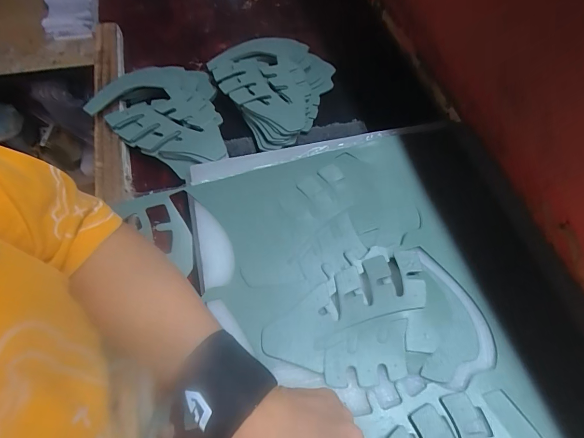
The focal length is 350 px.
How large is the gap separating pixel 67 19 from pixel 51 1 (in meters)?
0.097

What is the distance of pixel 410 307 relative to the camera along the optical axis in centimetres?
29.8

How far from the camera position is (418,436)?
10.47 inches

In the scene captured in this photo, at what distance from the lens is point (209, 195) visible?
374mm

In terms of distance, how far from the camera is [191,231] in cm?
37.2

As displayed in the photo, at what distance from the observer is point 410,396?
280mm

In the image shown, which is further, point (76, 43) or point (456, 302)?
point (76, 43)

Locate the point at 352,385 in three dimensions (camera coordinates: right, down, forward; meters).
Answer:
(0.049, 0.136, 0.284)

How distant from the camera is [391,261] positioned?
1.093 feet

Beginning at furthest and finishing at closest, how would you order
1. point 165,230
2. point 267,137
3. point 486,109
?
point 267,137 → point 165,230 → point 486,109

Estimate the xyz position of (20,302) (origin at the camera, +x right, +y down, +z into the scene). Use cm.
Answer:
(-15.4, 4.7, 19.6)

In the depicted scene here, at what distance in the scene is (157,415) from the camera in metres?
0.261

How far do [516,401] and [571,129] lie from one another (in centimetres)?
21.5

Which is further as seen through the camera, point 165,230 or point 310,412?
point 165,230

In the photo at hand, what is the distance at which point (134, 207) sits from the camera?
1.221 feet

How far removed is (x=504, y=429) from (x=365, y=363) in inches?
4.46

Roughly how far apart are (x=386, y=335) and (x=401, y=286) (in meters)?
0.046

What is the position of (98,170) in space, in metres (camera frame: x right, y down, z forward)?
(-0.237, -0.060, 0.423)

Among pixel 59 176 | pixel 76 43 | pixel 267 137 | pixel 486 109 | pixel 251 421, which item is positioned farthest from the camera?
pixel 76 43

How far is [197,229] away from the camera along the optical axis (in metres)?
0.360

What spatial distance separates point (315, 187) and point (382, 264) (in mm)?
108

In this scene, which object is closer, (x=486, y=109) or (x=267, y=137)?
(x=486, y=109)

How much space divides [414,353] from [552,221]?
15.3 centimetres
